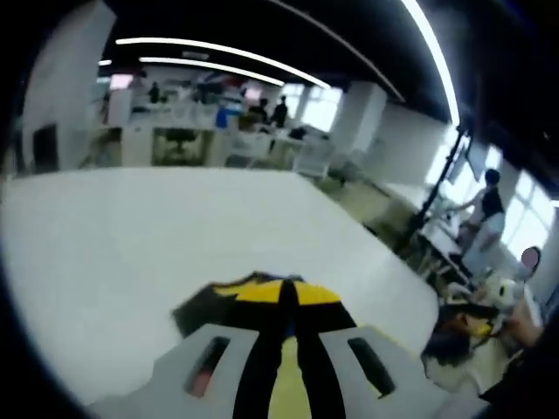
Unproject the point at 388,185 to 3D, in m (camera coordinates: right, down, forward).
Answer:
(1.334, -0.251, 2.171)

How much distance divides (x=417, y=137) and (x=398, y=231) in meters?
3.10

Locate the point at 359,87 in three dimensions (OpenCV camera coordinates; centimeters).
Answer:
(175.3, -280.9, 357.2)

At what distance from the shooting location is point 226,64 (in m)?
4.30

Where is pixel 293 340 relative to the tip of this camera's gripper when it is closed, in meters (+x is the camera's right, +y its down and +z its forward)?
(0.018, 0.235, 0.189)

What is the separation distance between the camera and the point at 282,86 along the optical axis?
5.75 meters

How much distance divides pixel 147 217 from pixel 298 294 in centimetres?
59.3

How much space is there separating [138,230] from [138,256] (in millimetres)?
106

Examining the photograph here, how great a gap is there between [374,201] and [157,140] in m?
4.16

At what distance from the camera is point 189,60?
362.5cm

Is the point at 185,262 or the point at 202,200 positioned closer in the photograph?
the point at 185,262

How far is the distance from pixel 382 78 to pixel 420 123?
1.72 meters

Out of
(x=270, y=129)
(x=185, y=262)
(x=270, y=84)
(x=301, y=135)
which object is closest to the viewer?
(x=185, y=262)

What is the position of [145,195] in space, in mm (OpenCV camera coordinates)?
(-539, -36, 560)

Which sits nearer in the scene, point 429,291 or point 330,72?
point 429,291

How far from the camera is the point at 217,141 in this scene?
6.736ft

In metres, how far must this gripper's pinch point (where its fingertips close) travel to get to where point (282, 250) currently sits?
0.45

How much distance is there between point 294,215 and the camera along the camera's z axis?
77.8cm

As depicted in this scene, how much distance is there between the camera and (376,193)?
4330 mm

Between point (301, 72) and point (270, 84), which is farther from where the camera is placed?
point (270, 84)

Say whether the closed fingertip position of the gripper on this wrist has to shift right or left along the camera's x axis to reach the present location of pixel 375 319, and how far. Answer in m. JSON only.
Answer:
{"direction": "right", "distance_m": 0.250}

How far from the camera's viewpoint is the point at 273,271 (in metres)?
0.48

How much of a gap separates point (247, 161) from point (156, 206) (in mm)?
1799

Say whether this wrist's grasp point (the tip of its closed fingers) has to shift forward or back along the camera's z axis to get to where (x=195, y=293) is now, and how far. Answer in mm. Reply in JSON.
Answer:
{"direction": "forward", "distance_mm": 219}

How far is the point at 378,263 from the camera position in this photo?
2.099 feet

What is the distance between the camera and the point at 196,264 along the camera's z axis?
41.4cm

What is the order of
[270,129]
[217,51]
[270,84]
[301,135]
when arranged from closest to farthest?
[270,129], [301,135], [217,51], [270,84]
